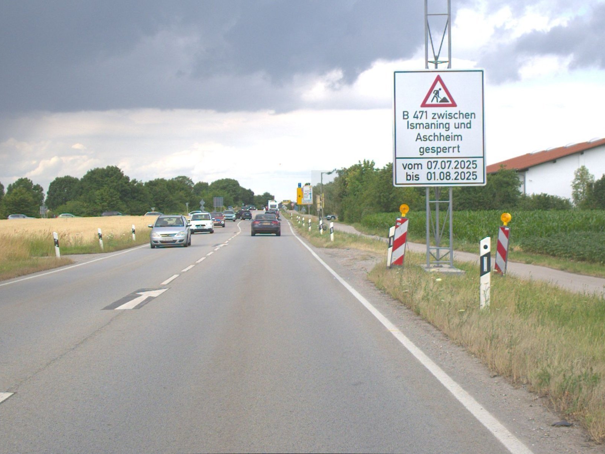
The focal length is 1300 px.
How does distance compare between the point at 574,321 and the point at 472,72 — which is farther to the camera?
the point at 472,72

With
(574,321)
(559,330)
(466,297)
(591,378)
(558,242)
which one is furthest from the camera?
(558,242)

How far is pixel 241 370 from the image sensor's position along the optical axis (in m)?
12.0

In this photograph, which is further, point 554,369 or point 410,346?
point 410,346

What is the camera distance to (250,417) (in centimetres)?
935

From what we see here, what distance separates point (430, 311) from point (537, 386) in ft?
24.6

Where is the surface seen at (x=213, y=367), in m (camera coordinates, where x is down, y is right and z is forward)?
(1.32, -0.85, 12.26)

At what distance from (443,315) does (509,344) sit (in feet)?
13.4

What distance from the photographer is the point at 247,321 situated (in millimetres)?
17077

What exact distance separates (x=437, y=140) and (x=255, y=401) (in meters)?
18.3

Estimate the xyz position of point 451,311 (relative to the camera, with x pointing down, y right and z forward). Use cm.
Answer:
(108, 193, 1678)

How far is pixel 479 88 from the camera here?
27804 mm

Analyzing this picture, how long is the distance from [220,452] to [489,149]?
20.6 meters

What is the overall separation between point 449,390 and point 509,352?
1.62 m

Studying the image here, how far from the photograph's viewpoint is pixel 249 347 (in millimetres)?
14002

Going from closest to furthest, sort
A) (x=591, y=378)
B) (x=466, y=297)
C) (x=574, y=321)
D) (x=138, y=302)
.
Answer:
(x=591, y=378)
(x=574, y=321)
(x=466, y=297)
(x=138, y=302)

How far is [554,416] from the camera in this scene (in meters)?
9.38

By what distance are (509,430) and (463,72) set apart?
1966cm

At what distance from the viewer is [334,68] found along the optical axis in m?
27.7

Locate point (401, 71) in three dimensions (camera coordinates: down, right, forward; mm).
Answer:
(-3274, 2100, 27524)

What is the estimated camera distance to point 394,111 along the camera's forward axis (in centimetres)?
2780

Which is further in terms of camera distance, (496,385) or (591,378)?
(496,385)

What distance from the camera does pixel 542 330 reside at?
13.4m
